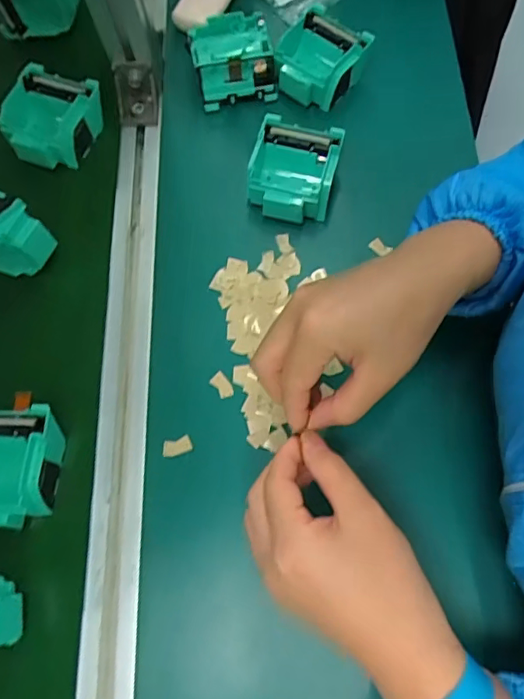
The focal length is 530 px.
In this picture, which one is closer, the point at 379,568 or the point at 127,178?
the point at 379,568

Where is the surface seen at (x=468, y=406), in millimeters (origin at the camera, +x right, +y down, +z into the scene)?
(162, 45, 409)

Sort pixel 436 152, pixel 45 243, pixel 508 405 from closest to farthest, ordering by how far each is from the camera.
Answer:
pixel 508 405, pixel 45 243, pixel 436 152

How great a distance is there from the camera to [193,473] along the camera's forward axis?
416mm

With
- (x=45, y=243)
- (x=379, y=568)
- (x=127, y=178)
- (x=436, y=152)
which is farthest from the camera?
(x=436, y=152)

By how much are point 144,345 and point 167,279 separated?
0.196 feet

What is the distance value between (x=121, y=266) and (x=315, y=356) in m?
0.233

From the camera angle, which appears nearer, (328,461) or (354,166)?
(328,461)

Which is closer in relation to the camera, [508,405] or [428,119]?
[508,405]

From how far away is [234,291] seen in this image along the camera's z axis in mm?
439

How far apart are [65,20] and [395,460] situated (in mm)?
518

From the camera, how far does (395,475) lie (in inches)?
16.07

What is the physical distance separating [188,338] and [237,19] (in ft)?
0.971

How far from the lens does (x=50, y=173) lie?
0.487 m

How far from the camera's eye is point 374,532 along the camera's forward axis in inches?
11.17

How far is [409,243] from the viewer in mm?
327

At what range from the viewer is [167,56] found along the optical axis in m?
0.509

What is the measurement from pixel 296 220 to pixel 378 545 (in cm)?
27.6

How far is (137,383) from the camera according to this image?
422 millimetres

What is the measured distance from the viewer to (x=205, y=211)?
1.535 ft

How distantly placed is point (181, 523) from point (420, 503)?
0.181 m

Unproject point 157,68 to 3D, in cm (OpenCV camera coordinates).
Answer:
(-9.8, -26.4, 48.9)

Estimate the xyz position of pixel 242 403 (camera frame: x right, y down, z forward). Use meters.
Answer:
(-0.014, 0.041, 0.414)
